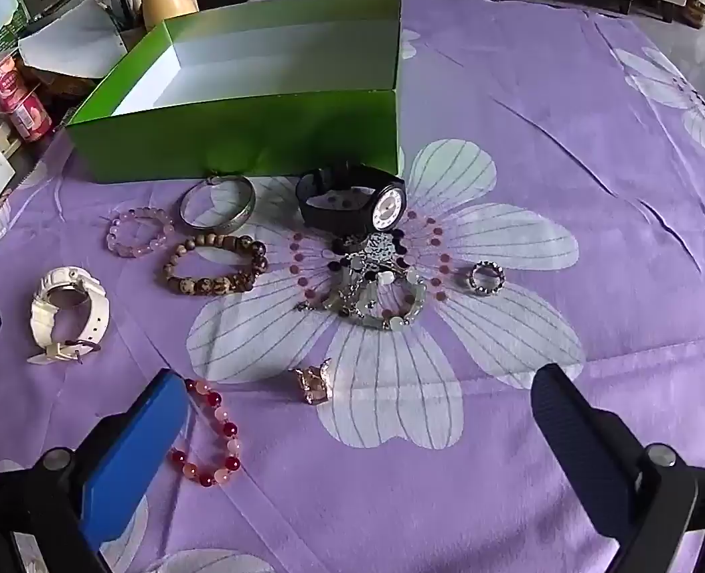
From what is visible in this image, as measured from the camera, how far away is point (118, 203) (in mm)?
307

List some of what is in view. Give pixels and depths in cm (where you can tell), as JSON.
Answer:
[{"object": "silver bangle", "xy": [218, 209]}, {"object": "red bead bracelet", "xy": [213, 437]}, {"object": "brown bead bracelet", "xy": [215, 264]}, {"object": "gold ornament", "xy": [314, 385], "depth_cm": 20.5}, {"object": "black watch", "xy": [354, 204]}, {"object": "empty green box", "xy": [247, 139], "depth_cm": 27.0}]

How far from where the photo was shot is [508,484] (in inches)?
6.98

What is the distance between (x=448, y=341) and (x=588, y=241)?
0.122m

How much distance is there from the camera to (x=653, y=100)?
325 millimetres

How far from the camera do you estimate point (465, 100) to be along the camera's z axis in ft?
1.098

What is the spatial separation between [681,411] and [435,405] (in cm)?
15.2

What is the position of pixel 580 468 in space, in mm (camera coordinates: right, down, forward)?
(51, 43, 77)

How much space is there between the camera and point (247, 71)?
39.4cm

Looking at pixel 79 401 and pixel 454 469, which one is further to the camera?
pixel 79 401

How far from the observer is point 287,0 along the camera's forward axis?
0.345 m

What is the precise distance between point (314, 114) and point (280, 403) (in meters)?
0.176

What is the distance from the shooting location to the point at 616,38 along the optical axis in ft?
1.329

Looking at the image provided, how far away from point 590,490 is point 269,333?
0.193 meters

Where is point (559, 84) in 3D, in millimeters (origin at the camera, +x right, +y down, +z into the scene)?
(210, -201, 343)

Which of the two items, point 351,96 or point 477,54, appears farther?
point 477,54

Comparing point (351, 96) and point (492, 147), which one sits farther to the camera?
point (492, 147)

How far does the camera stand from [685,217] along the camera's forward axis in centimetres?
24.4
